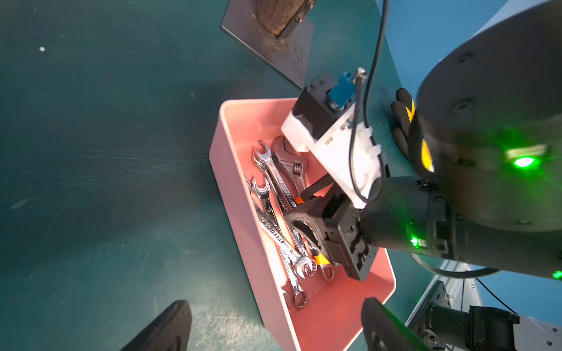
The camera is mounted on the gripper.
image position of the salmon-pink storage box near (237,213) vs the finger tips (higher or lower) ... higher
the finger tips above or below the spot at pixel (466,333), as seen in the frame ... above
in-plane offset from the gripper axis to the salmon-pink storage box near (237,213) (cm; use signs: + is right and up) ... -4.0, -2.4
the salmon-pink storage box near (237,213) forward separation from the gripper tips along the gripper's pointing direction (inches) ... 3.7
